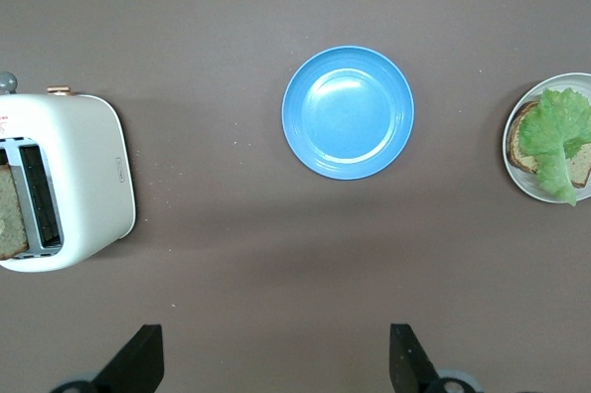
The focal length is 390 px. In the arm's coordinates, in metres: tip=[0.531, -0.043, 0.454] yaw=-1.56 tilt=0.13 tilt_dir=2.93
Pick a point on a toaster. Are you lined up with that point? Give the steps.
Toaster: at (59, 138)
Going straight down, the gripper lands at: (303, 163)
Error right in the picture ~ -0.287 m
Error up in the picture ~ 0.060 m
Picture right, in the arm's axes = (cos(yaw), sin(yaw)) = (cos(-1.56), sin(-1.56)) = (0.011, -1.000)
Picture up, in the arm's axes = (-sin(yaw), cos(yaw)) = (1.000, 0.011)
Move = error right * picture right + error up * picture up = -0.287 * (0.011, -1.000) + 0.060 * (1.000, 0.011) = (0.057, 0.288) m
New position = tip + move = (0.531, -0.043) + (0.057, 0.288) = (0.588, 0.245) m
Distance to move = sqrt(0.057**2 + 0.288**2) = 0.294 m
Lined up (within 0.02 m)? 0.294 >= 0.02, so no
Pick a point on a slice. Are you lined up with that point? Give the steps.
Slice: at (4, 241)
Going straight down, the gripper lands at: (303, 163)
Error right in the picture ~ -0.348 m
Error up in the picture ~ -0.056 m
Picture right, in the arm's axes = (cos(yaw), sin(yaw)) = (cos(-1.56), sin(-1.56)) = (0.011, -1.000)
Picture up, in the arm's axes = (-sin(yaw), cos(yaw)) = (1.000, 0.011)
Move = error right * picture right + error up * picture up = -0.348 * (0.011, -1.000) + (-0.056) * (1.000, 0.011) = (-0.060, 0.347) m
New position = tip + move = (0.531, -0.043) + (-0.060, 0.347) = (0.471, 0.304) m
Distance to move = sqrt((-0.060)**2 + 0.347**2) = 0.352 m
Lined up (within 0.02 m)? 0.352 >= 0.02, so no
